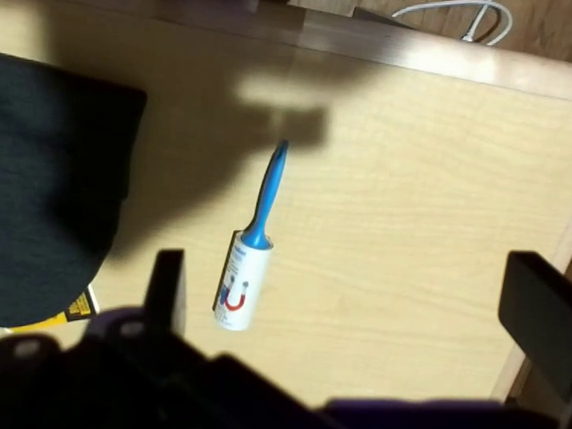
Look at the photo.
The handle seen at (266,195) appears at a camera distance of 0.47 m.
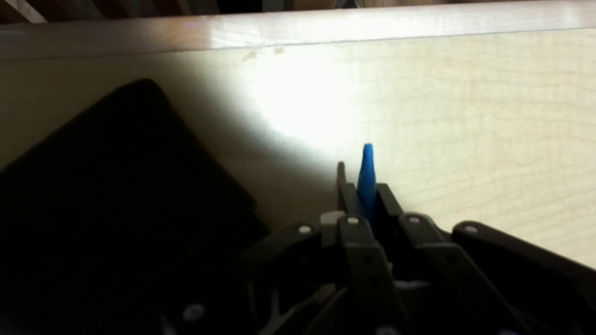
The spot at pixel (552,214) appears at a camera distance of 0.22 m.
